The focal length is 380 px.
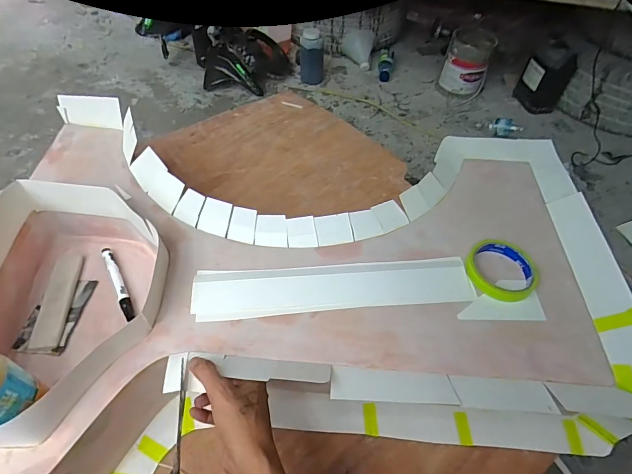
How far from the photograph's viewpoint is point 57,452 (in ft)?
1.250

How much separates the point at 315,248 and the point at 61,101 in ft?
1.766

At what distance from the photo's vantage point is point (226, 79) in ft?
4.791

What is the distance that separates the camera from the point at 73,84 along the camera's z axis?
148.6 centimetres

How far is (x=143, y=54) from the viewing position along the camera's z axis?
5.375 ft

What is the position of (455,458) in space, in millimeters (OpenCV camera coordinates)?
(188, 298, 508)

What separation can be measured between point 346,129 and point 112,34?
1.478m

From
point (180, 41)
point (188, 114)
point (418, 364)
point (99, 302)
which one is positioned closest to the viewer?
point (418, 364)

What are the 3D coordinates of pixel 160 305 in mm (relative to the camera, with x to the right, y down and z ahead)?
(-195, 87, 475)

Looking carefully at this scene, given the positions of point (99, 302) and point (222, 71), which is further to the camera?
point (222, 71)

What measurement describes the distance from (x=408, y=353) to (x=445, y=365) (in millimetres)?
44

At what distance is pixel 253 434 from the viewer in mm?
354

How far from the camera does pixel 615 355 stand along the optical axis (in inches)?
19.33

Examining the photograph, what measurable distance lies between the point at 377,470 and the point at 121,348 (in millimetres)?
356

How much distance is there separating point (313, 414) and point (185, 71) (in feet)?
4.872

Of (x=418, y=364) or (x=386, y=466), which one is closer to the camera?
(x=418, y=364)

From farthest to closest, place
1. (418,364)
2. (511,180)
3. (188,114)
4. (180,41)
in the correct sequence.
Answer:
(180,41) > (188,114) > (511,180) > (418,364)

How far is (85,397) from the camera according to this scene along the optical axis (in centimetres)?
41.2

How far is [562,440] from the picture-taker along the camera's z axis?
51.5cm

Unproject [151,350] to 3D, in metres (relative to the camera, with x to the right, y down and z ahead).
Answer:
(-0.194, 0.134, 0.447)

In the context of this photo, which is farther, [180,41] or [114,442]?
[180,41]

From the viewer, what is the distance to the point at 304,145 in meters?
0.912

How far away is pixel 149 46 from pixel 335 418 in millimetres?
1766
